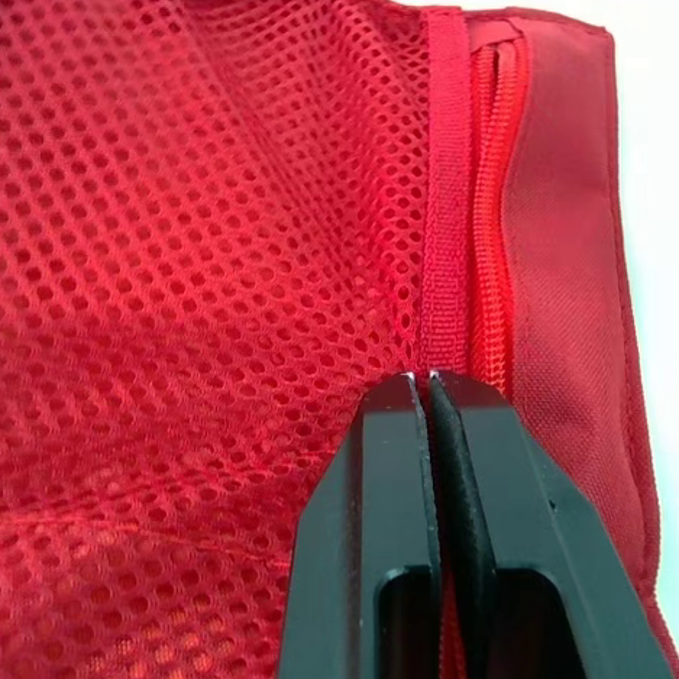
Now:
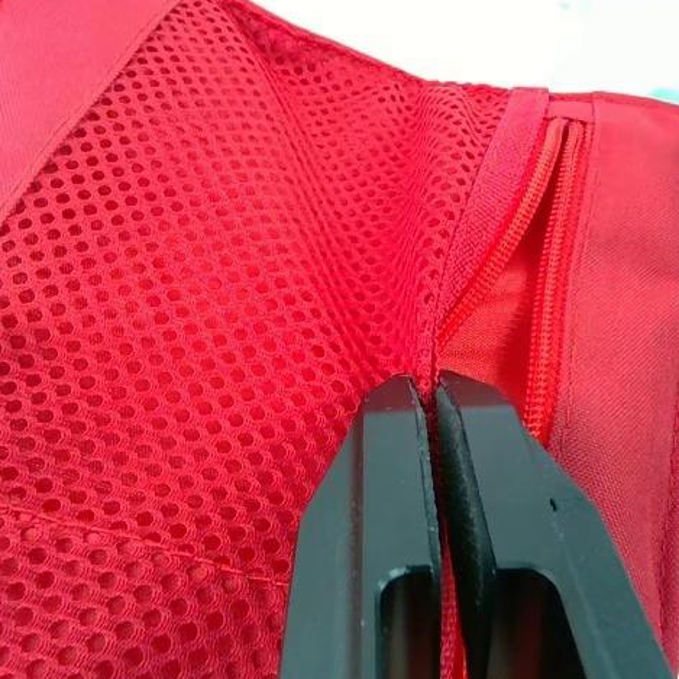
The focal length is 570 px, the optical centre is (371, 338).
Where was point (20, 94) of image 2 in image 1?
out of view
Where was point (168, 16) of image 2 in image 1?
out of view
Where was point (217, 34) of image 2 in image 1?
out of view
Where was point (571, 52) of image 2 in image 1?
out of view
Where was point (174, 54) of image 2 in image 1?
out of view
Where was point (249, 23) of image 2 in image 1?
out of view
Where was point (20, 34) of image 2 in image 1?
out of view
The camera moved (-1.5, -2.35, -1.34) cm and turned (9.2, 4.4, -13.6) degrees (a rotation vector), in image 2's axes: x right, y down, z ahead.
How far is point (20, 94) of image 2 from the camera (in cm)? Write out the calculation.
In image 1: out of view, so can't triangulate
Estimated depth ≈ 13.0 cm
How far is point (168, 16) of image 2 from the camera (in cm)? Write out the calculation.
In image 1: out of view, so can't triangulate
Estimated depth ≈ 14.2 cm
